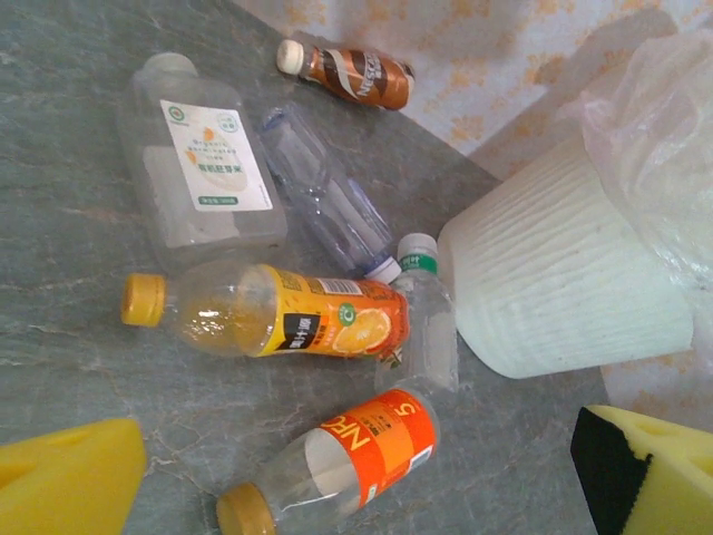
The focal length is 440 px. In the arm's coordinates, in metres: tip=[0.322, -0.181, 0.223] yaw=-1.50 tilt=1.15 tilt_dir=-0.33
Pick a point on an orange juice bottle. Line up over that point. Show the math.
Orange juice bottle: at (228, 307)
Spot straight below the gripper: (102, 491)
Error right in the picture ~ 0.030 m
Error up in the picture ~ 0.098 m
Picture right, in the arm's axes = (cos(yaw), sin(yaw)) = (cos(-1.50), sin(-1.50)) = (0.071, -0.997)
Picture up, in the arm's axes = (-sin(yaw), cos(yaw)) = (0.997, 0.071)
Move = error right * picture right + error up * picture up = 0.030 * (0.071, -0.997) + 0.098 * (0.997, 0.071) = (0.100, -0.023) m
Target = tip + move = (0.322, -0.181) + (0.100, -0.023) = (0.422, -0.204) m
Distance to move = sqrt(0.100**2 + (-0.023)**2) = 0.103 m
Already lined up (within 0.02 m)? 0.103 >= 0.02, so no
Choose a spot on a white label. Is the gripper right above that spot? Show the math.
White label: at (221, 172)
Spot straight below the gripper: (102, 491)
Error right in the picture ~ 0.010 m
Error up in the picture ~ 0.196 m
Picture right, in the arm's axes = (cos(yaw), sin(yaw)) = (cos(-1.50), sin(-1.50)) = (0.071, -0.997)
Picture up, in the arm's axes = (-sin(yaw), cos(yaw)) = (0.997, 0.071)
Move = error right * picture right + error up * picture up = 0.010 * (0.071, -0.997) + 0.196 * (0.997, 0.071) = (0.196, 0.004) m
Target = tip + move = (0.322, -0.181) + (0.196, 0.004) = (0.518, -0.177) m
Distance to move = sqrt(0.196**2 + 0.004**2) = 0.196 m
Lined up (within 0.02 m)? 0.196 >= 0.02, so no
